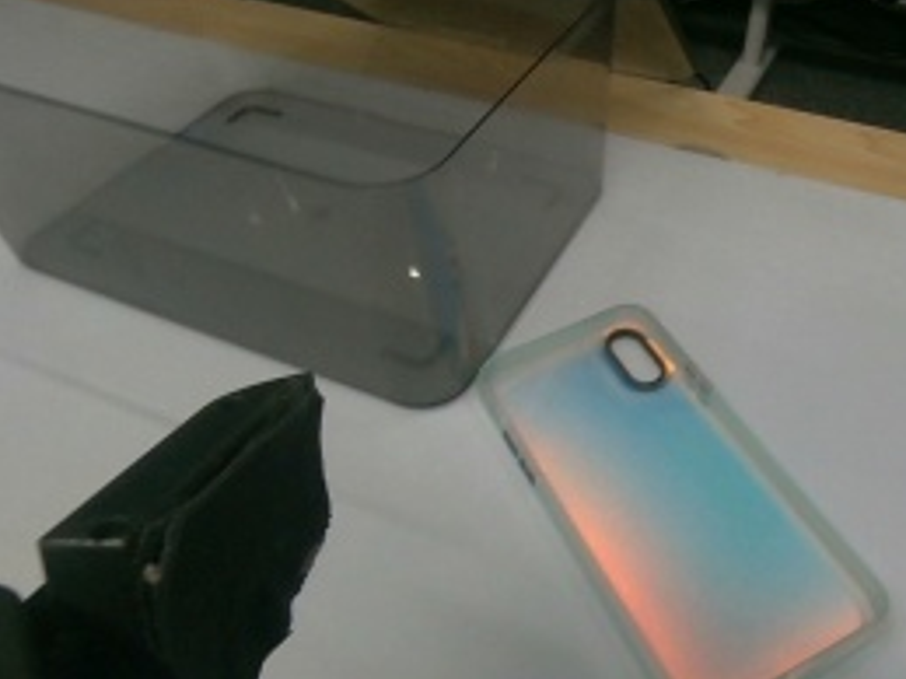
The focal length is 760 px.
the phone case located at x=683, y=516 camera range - 24.8 centimeters
